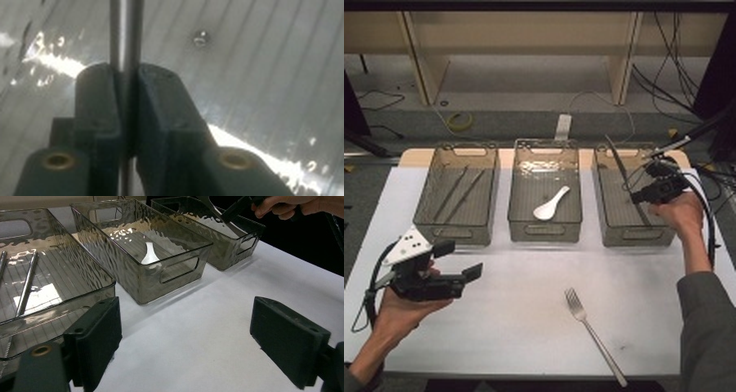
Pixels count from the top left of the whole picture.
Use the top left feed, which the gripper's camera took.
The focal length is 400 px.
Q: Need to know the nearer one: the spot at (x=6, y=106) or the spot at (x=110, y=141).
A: The spot at (x=110, y=141)
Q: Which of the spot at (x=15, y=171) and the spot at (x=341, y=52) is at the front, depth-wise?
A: The spot at (x=15, y=171)
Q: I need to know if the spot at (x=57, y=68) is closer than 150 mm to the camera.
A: No
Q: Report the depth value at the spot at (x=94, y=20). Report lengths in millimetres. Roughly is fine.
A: 194 mm
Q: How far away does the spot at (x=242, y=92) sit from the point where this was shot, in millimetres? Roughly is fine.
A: 194 mm
